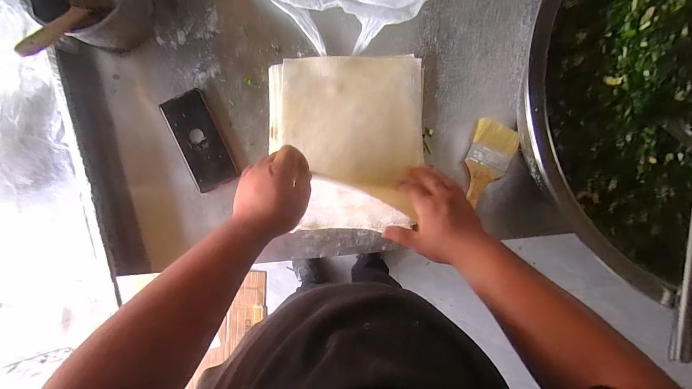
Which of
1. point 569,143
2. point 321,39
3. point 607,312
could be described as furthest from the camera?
point 607,312

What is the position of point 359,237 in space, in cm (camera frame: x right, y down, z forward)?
(2.3, 7.4, 52.7)

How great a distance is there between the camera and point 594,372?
0.294 m

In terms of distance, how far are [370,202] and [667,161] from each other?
16.07 inches

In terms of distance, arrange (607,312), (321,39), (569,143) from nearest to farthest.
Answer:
(569,143)
(321,39)
(607,312)

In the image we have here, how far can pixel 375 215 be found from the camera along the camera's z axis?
0.512m

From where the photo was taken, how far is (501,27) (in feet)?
1.727

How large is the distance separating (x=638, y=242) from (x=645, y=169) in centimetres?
10.1

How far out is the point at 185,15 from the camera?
1.705 ft

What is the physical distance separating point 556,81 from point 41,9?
0.713 metres

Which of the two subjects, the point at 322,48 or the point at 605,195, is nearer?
the point at 605,195

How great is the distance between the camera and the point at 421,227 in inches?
16.61

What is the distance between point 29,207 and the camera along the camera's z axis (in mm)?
520

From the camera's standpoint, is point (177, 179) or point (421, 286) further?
point (421, 286)

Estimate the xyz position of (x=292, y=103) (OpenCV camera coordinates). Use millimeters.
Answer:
(-87, -148, 505)

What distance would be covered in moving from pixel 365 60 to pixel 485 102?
214 millimetres

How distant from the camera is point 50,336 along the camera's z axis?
52.0 cm

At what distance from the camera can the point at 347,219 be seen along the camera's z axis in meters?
0.513

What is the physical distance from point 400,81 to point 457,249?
283mm

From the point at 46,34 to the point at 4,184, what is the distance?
0.275 meters

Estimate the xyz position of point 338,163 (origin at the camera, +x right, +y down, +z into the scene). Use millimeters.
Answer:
(-12, -52, 514)

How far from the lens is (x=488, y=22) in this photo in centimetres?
52.7

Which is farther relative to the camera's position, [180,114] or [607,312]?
[607,312]
